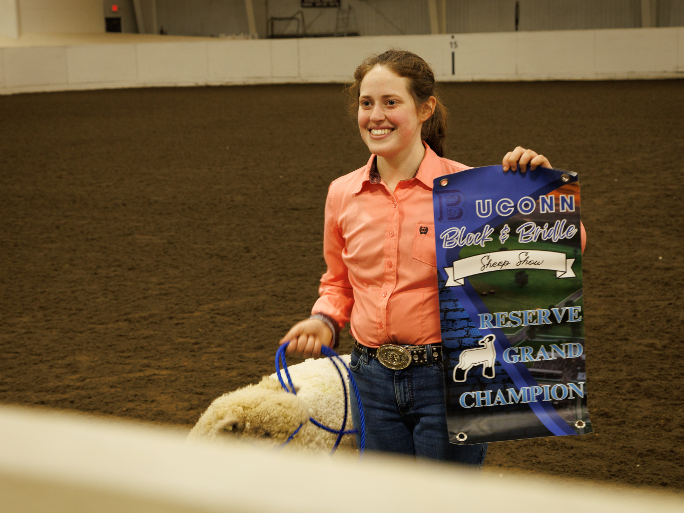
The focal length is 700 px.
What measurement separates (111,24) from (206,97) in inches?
526

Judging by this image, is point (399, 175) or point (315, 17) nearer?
point (399, 175)

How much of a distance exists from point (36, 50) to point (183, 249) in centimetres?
1954

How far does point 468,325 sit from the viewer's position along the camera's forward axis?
185 cm

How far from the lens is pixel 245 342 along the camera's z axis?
4.83 m

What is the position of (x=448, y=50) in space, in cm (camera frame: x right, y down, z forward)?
(350, -679, 2308)

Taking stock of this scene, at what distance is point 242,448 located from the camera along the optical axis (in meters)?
0.51

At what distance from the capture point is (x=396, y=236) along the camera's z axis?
6.61ft

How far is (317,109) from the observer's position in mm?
17084

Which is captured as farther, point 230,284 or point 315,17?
point 315,17

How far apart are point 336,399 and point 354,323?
0.75 m

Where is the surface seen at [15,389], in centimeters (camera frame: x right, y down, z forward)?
(-196, 80, 423)

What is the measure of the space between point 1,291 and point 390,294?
5026 mm

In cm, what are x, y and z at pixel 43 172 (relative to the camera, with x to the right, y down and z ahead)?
(-459, -129, 1083)

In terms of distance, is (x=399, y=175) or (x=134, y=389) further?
(x=134, y=389)

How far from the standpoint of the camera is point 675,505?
435 millimetres

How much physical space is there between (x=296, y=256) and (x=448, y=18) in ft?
85.9

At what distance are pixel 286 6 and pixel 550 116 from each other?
20850 mm

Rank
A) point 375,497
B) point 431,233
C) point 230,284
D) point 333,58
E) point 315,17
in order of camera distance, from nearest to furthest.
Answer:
point 375,497 < point 431,233 < point 230,284 < point 333,58 < point 315,17

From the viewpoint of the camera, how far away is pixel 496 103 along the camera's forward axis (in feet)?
54.6

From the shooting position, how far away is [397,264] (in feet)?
6.63

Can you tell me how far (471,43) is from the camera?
74.6ft

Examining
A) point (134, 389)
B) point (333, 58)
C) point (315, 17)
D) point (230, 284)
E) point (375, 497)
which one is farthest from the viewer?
point (315, 17)
